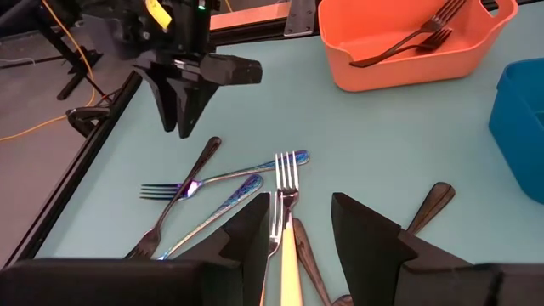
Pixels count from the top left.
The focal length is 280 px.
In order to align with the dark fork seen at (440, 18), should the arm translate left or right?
right
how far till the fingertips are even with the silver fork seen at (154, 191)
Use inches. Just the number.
8.5
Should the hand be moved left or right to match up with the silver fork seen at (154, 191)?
left
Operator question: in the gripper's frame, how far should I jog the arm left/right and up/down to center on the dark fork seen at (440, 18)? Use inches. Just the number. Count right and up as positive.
[8.7, 4.2]
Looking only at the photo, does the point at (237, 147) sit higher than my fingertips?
yes
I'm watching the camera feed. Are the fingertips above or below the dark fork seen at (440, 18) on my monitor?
below
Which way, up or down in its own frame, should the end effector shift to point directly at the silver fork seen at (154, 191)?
down
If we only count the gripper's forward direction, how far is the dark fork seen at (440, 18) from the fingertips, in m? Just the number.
0.327
